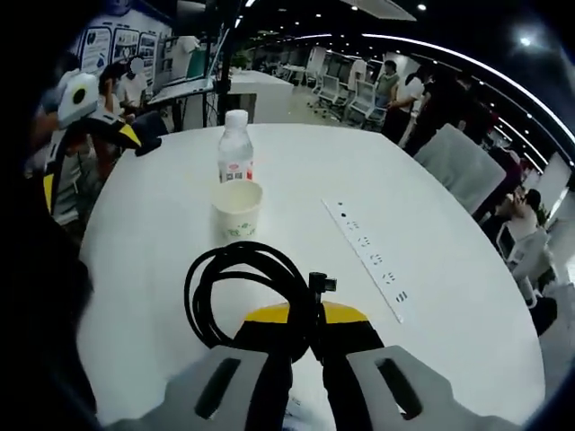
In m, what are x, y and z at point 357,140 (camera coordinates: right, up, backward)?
(0.233, 0.341, -0.752)

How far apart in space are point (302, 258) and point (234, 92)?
6.777 ft

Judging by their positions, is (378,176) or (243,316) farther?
(378,176)

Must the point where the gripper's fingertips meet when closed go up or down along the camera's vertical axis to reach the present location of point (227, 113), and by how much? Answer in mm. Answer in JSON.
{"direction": "up", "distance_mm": 209}

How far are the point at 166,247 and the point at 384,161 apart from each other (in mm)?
736

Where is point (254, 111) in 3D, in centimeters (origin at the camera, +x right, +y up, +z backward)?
(-55.3, 123.2, -188.4)

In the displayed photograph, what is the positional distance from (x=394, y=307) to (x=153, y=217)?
0.477 meters

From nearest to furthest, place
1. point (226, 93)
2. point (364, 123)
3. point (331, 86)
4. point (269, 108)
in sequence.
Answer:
point (226, 93), point (269, 108), point (364, 123), point (331, 86)

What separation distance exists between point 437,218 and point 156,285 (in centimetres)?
70.2

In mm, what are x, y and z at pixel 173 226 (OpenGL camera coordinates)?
(-238, -14, -293)

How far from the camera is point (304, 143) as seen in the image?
0.610 m

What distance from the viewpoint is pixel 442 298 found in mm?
294

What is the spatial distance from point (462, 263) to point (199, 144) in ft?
2.772

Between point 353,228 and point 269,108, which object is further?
point 269,108

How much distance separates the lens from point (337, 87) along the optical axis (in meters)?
2.928

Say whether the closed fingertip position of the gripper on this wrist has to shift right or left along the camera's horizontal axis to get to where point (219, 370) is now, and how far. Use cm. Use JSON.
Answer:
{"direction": "left", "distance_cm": 4.0}

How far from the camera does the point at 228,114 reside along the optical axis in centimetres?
22.9

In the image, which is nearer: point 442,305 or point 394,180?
point 442,305

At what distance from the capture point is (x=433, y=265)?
0.353 metres

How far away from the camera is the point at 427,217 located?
1.554 ft

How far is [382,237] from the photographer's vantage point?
37.8 centimetres

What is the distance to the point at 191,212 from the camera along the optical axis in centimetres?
32.3

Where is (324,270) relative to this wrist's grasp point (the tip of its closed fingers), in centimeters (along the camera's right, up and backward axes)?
(2.4, -2.8, -17.2)

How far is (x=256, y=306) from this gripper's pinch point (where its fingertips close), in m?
0.149

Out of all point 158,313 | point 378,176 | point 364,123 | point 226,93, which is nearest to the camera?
point 158,313

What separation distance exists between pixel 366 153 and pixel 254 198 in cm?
55.2

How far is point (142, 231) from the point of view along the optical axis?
0.872 ft
